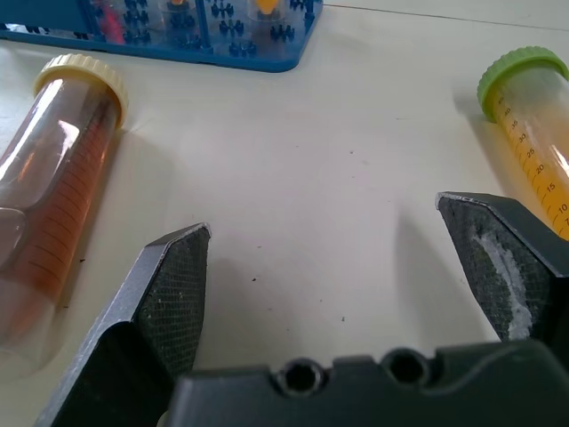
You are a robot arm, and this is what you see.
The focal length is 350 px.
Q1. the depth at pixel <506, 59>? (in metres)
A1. Approx. 0.153 m

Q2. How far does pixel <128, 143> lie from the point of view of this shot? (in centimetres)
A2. Approx. 15.2 cm

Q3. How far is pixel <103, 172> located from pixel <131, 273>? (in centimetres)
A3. Approx. 8.7 cm

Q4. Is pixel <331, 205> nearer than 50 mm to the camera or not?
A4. No

